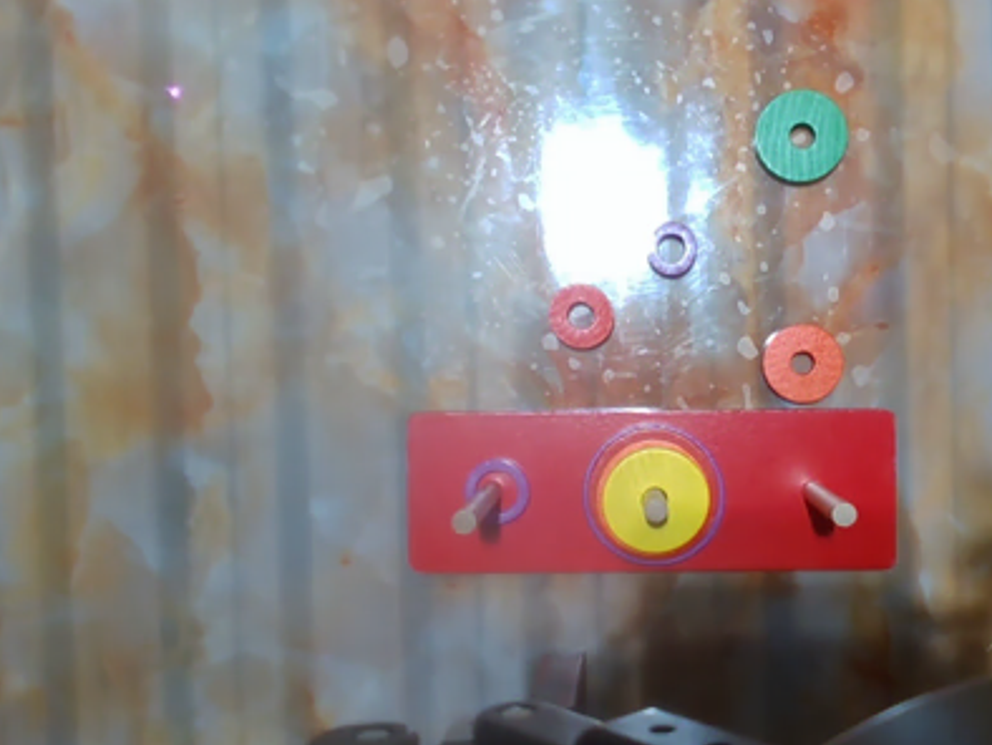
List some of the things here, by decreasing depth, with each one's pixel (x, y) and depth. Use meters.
1. orange ring: [786, 343]; 0.422 m
2. red ring: [567, 298]; 0.422 m
3. green ring: [774, 149]; 0.421 m
4. red peg board: [761, 459]; 0.414 m
5. yellow ring: [670, 469]; 0.388 m

